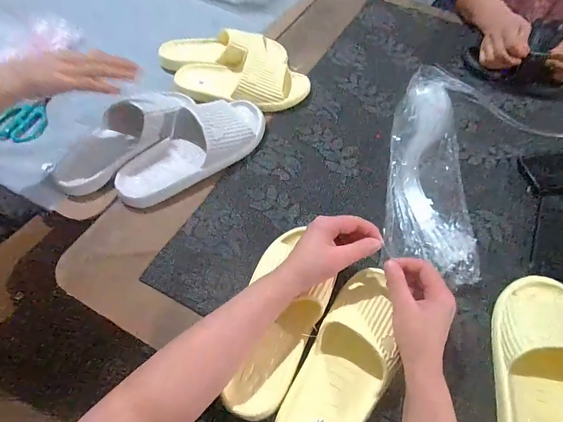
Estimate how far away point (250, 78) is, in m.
0.636
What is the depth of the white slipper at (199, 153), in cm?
57.3
